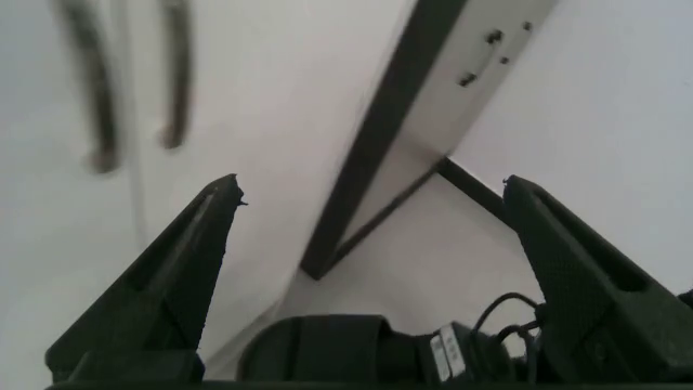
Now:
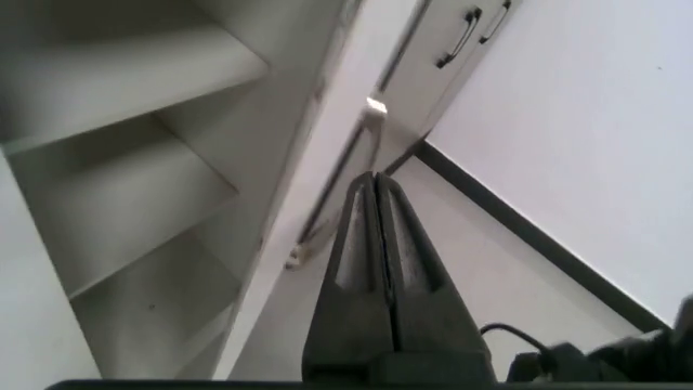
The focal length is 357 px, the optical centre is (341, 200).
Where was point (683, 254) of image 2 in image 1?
out of view
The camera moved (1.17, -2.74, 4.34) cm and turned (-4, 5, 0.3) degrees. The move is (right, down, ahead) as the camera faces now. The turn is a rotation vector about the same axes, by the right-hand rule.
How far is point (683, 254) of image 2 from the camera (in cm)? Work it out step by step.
Match in image 1: out of view, so can't triangulate
Estimated depth ≈ 90.7 cm
